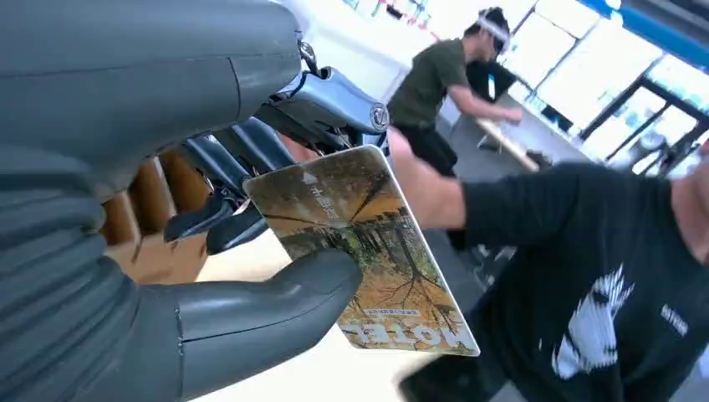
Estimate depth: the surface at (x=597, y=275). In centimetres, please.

50.8

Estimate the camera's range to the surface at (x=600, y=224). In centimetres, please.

50.7

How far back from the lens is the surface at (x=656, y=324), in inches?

19.1

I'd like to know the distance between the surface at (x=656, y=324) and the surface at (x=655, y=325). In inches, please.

0.1

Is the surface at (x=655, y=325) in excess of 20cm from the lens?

yes

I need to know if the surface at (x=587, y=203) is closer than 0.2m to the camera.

no

